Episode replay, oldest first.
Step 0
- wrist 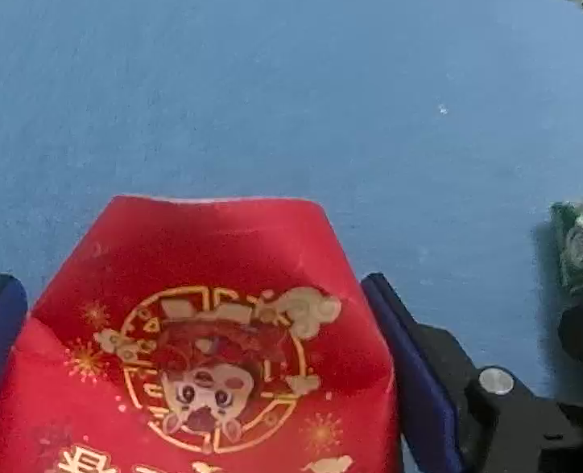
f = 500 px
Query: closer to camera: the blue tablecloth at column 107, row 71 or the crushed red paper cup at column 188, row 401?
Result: crushed red paper cup
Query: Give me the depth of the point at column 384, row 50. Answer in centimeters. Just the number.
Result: 21.1
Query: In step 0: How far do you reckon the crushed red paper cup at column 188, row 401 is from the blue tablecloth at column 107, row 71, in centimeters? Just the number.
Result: 11.9
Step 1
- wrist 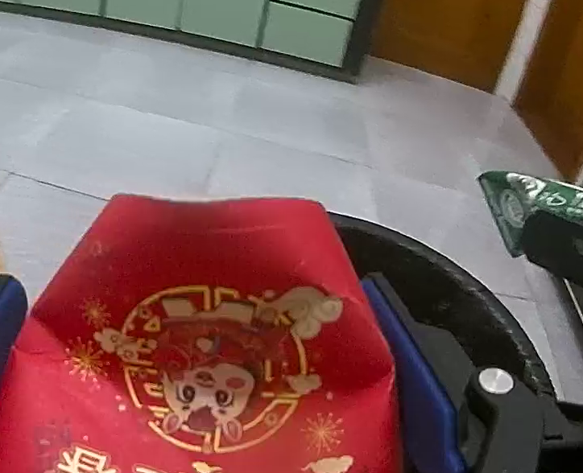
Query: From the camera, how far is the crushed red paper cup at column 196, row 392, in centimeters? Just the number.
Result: 9.5
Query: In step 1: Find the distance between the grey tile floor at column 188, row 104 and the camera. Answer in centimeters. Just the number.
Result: 163.0
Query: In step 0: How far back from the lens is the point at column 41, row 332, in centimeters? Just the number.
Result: 9.6
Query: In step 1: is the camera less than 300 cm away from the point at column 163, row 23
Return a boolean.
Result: True
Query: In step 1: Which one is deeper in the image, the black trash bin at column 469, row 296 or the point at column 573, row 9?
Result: point at column 573, row 9
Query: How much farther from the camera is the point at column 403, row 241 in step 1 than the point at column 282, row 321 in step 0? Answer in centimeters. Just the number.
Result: 32.9
